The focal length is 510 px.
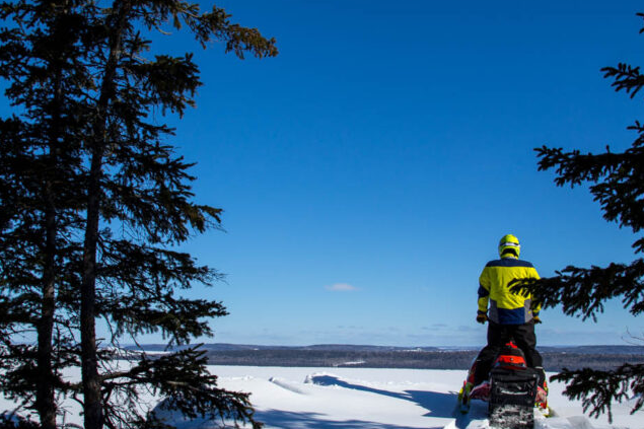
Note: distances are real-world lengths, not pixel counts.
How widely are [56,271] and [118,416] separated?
2.30 m

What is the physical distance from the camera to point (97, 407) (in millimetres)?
6305

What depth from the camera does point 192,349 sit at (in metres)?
6.24

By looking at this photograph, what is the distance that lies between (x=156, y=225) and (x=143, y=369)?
189 cm

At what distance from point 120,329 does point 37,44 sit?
411 cm

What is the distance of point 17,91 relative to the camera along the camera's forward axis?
7.53m

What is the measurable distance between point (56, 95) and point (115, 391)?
4.40m

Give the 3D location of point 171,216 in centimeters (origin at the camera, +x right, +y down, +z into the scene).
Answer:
(-196, 4, 664)

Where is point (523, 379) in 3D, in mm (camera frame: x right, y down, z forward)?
(3109, 2561, 7762)

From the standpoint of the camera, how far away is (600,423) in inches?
324

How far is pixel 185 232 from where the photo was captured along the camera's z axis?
693 centimetres

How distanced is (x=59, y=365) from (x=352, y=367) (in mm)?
23626

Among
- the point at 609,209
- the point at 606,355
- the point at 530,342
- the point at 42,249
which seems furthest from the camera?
the point at 606,355

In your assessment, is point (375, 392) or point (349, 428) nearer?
point (349, 428)

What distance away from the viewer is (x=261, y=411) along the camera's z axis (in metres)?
8.73

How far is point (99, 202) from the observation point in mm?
6790

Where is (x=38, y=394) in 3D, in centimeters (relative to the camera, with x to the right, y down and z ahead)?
(-378, 240, 669)

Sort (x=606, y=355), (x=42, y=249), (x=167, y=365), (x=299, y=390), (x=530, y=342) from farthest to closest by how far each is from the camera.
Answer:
(x=606, y=355)
(x=299, y=390)
(x=530, y=342)
(x=42, y=249)
(x=167, y=365)

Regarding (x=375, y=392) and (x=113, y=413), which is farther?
(x=375, y=392)

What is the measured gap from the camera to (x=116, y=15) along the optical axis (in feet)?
23.7

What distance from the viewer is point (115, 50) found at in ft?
22.7

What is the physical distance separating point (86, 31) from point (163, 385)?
497 cm
